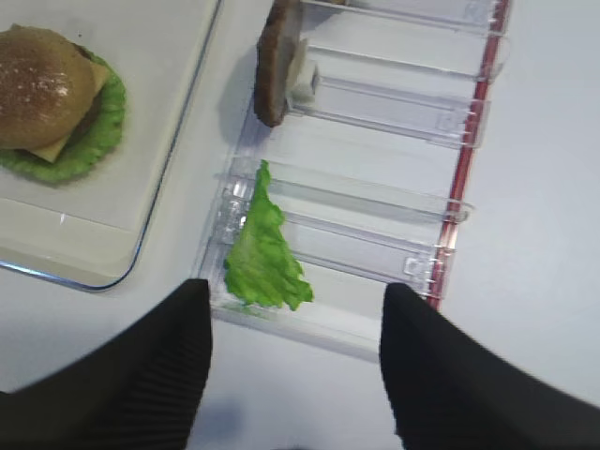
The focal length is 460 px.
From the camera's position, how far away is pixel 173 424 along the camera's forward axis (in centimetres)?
9.1

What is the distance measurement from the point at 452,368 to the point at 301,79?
0.938 ft

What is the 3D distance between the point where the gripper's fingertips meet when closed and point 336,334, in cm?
23.4

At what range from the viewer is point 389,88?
37.4 cm

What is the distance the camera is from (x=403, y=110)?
1.214 ft

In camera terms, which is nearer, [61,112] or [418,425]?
[418,425]

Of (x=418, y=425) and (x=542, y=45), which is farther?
(x=542, y=45)

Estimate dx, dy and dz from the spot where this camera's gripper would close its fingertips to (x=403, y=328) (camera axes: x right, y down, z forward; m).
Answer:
(0.022, 0.000, -0.023)

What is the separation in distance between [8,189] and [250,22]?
0.25 metres

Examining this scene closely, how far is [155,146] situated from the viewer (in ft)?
1.27

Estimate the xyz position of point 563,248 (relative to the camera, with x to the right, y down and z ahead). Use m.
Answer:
(0.193, 0.028, 0.341)

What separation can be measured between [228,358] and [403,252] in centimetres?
15.6

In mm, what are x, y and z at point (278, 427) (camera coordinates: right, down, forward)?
(-17, 158, 336)

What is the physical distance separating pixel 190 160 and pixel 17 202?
151mm

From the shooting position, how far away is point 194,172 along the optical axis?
37.8cm

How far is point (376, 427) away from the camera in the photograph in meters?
0.33

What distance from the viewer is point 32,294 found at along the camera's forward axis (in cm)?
37.2

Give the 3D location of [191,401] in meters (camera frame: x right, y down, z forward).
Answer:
(-0.025, 0.044, 0.105)

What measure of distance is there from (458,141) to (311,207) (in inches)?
5.00

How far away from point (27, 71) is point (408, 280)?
312mm

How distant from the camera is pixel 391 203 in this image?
14.11 inches

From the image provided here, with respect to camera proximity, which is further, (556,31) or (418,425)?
(556,31)

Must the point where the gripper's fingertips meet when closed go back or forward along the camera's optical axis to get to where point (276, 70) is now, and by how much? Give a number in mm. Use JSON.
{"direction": "forward", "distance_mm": 169}

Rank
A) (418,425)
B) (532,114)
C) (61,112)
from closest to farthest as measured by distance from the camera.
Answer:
(418,425)
(61,112)
(532,114)

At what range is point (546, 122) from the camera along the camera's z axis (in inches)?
14.06

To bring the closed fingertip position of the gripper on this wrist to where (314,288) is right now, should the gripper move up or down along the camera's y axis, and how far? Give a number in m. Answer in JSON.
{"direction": "down", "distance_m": 0.035}

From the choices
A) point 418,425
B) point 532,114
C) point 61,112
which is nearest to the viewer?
point 418,425
